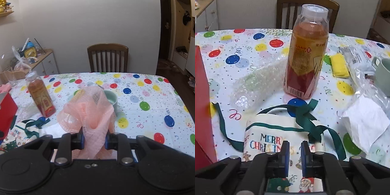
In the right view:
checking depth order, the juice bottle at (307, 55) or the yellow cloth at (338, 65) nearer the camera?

juice bottle

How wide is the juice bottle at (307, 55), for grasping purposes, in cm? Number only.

6.5

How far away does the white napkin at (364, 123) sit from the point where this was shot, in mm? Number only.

304

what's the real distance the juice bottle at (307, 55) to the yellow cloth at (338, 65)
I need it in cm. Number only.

18.5

